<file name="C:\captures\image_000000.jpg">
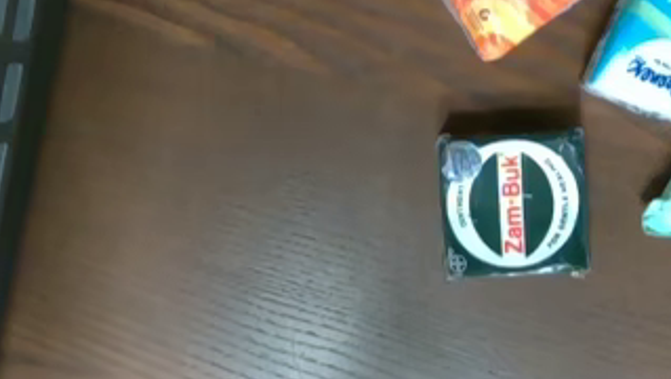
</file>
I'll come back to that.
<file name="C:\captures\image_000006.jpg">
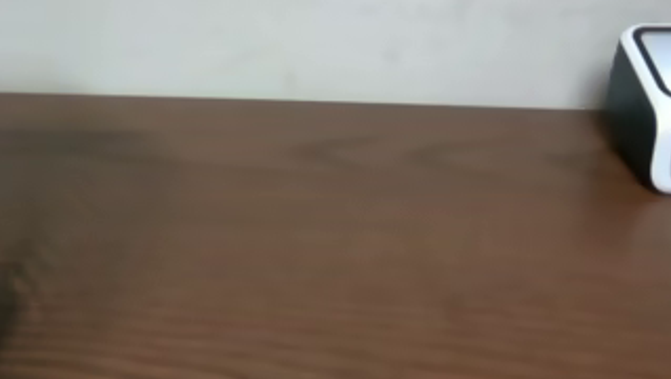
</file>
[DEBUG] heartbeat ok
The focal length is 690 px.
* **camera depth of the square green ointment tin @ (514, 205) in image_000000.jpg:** 11.7 inches.
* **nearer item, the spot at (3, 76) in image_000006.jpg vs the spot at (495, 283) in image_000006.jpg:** The spot at (495, 283) in image_000006.jpg.
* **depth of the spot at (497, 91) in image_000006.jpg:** 24.2 inches.
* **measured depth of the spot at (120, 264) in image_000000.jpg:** 13.9 inches.
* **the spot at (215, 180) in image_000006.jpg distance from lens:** 19.5 inches.
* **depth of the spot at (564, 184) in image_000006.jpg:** 19.7 inches.
